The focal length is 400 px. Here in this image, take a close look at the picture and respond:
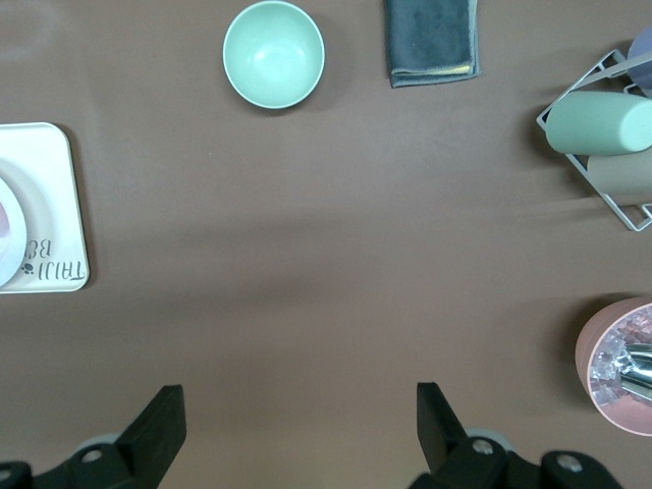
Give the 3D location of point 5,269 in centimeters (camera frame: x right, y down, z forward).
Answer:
(-53.3, 3.9, 64.4)

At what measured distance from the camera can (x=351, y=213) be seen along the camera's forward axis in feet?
1.961

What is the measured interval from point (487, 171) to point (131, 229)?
0.553 m

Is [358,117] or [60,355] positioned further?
[60,355]

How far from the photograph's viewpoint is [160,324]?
650mm

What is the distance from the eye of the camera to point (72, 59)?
1.903 feet

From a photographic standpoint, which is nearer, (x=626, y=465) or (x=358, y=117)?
(x=358, y=117)

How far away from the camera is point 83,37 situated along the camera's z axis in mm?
573

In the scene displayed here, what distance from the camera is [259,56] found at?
1.812ft

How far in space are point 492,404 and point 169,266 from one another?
571 millimetres

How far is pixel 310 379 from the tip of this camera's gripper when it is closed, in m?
0.515

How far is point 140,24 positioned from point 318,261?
0.432 m

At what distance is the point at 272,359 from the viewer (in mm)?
650

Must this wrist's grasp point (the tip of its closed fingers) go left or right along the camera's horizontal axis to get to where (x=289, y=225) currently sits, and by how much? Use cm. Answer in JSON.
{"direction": "left", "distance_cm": 4.9}

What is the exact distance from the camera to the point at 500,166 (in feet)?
1.876

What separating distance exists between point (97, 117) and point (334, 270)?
0.430 meters

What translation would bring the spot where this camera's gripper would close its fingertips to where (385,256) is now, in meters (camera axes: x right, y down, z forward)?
(0.098, -0.044, 0.443)

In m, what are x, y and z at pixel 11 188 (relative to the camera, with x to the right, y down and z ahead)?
(-0.504, -0.091, 0.621)

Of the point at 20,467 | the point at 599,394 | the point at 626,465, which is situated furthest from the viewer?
the point at 626,465

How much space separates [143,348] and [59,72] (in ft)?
1.472

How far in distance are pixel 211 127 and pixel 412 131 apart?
0.297 metres

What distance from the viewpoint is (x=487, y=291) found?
0.607m

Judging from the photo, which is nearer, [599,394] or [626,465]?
[599,394]

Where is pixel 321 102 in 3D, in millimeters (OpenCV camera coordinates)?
(-10, -208, 571)

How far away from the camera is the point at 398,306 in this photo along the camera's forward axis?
24.41 inches

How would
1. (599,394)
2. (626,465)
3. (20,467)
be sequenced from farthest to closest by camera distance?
(626,465) > (599,394) > (20,467)

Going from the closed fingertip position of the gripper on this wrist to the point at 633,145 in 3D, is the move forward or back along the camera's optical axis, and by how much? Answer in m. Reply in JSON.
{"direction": "forward", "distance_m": 0.252}
